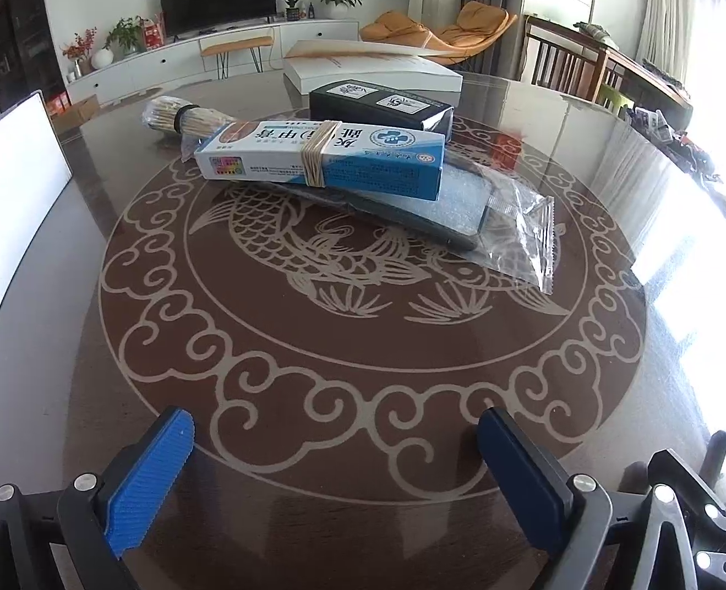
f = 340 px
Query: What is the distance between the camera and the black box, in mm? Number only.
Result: 225
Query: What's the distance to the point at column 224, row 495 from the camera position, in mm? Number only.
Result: 95
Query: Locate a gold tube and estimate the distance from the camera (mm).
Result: gold tube not found
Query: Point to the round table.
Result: column 342, row 361
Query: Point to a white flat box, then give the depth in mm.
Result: column 369, row 70, 338 millimeters
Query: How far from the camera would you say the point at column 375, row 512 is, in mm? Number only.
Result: 97
